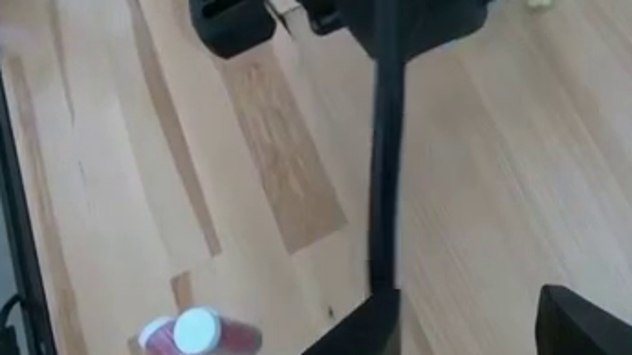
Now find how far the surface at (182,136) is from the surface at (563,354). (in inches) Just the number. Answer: 16.6
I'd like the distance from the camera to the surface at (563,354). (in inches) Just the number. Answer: 3.3
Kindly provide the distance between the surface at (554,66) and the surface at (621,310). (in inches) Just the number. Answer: 5.7
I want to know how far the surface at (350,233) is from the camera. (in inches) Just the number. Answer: 15.6
